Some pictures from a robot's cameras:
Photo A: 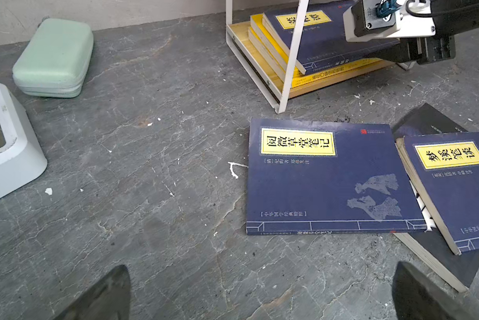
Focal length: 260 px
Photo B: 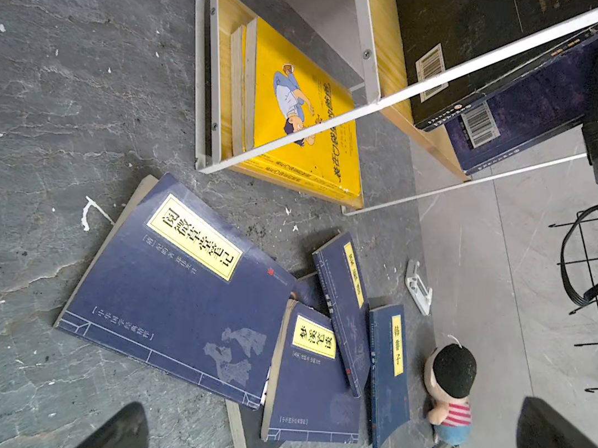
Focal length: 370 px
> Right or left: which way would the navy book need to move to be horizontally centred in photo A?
Left.
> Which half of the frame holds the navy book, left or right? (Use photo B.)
Left.
